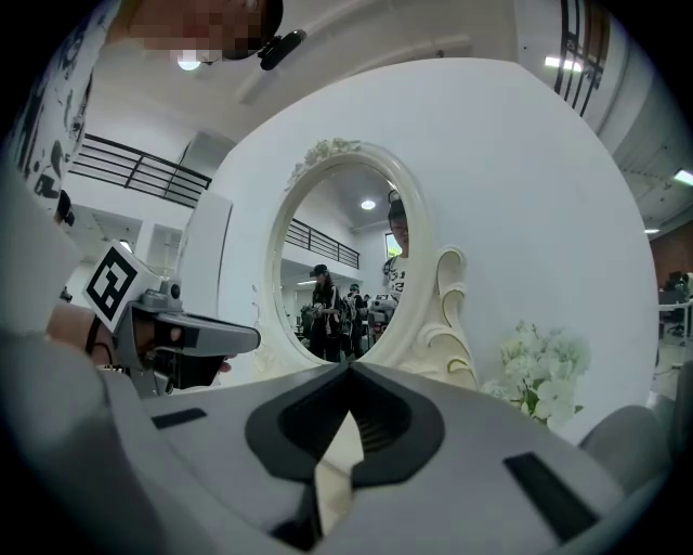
Report the depth value at the surface at (234, 337). Use mm. Digits only. 133
How far would I have to move to get from the surface at (486, 319) to the surface at (489, 249) in a straight line (mm)? Digits only. 114
Please give distance of the surface at (449, 221) from the surface at (414, 237). Use mm. Digits only. 74
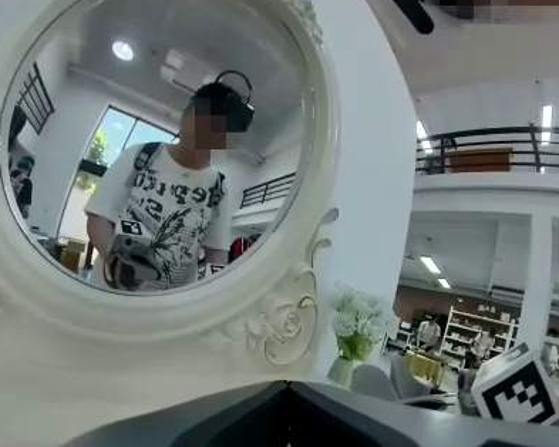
Report the depth value at the surface at (389, 242). Use mm. Digits only. 657
How far would I have to move to get from the surface at (282, 323) to the surface at (389, 242) in a straight line (mm)? Digits only. 506
Please give distance of the surface at (160, 309) from the surface at (266, 284). Use mm. Digits only. 146
